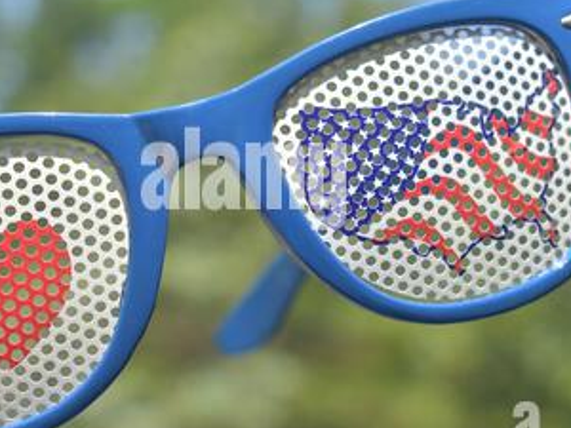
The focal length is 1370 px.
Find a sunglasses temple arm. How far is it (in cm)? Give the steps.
Location: (261, 307)
Opposite edges: (225, 352), (295, 261)
Apparent size = √((295 - 225)² + (352 - 261)²) = 115 px
Actual size ≈ 2.4 cm
Depth = focal length · actual size / apparent size = 1370 · 2.4 / 115 = 28.6 cm
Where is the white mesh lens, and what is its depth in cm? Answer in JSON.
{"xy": [438, 162], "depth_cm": 22.7}
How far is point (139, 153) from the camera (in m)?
0.22
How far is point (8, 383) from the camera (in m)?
0.22
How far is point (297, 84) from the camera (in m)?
0.22
